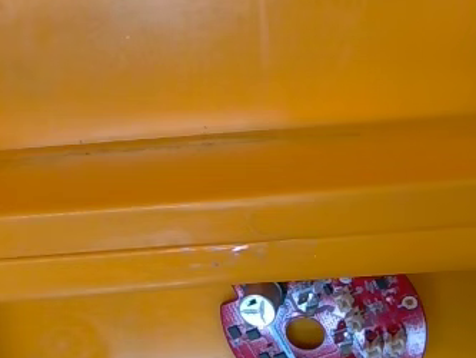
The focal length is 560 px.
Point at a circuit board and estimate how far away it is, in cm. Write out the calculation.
Location: (369, 331)
Edges: (233, 352), (426, 336)
Apparent span = √((426 − 233)² + (352 − 336)²) = 194 px
Physical span ≈ 8.8 cm
Distance = focal length × physical span / apparent span = 560 × 8.8 / 194 = 25.4 cm
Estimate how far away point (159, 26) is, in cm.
21.6
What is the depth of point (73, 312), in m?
0.256
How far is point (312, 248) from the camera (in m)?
0.177
